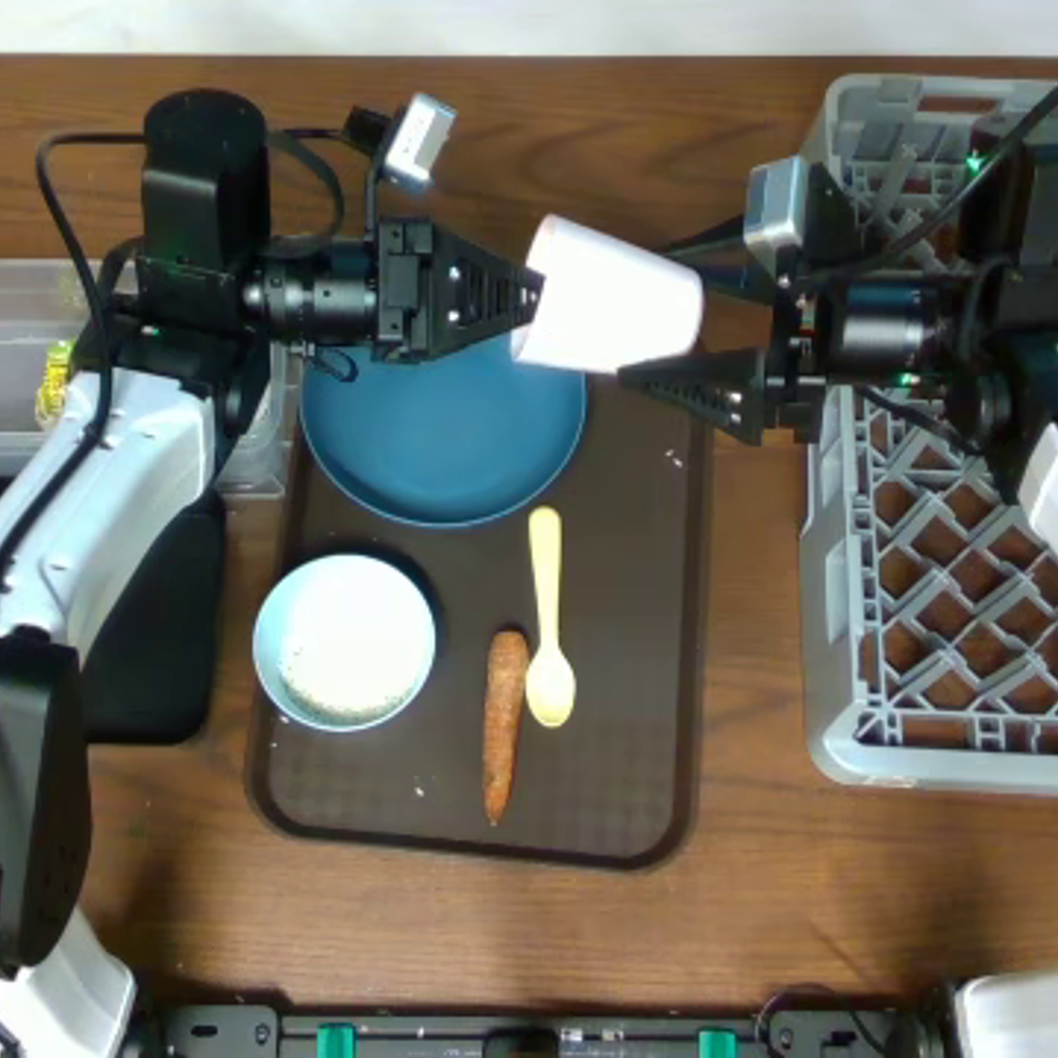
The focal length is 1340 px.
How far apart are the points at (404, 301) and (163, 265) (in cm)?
13.0
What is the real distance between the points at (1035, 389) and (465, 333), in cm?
27.4
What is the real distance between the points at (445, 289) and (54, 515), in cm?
25.7
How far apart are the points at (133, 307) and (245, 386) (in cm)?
7.6
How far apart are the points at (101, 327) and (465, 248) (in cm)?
18.8
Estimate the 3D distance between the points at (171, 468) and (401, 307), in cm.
17.4
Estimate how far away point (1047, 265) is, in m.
0.588
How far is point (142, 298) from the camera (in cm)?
65.6
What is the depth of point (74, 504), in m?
0.531
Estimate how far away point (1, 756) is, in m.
0.453
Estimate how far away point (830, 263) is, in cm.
64.8
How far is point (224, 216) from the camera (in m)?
0.624
